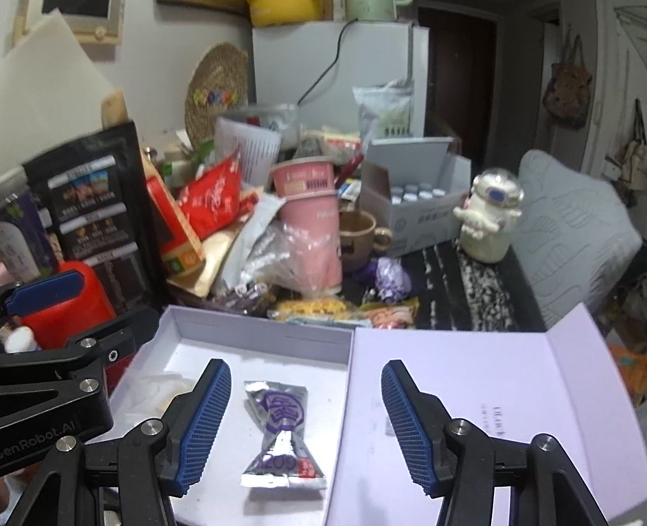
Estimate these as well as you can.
depth of point (517, 135)
A rough figure will do. Don't use digits. Answer: one hundred inches
Distance of point (82, 313) from the lens? A rough figure will do. Don't use digits. Answer: nine inches
Let me know the depth of point (233, 468). A rough figure will do. Don't use digits. Answer: nine inches
Depth difference? point (377, 503) vs. point (90, 395). A rough figure will do. Don't use digits. Answer: four inches
Would you say point (389, 113) lies more than 38 inches from where the camera is? Return a boolean. Answer: false
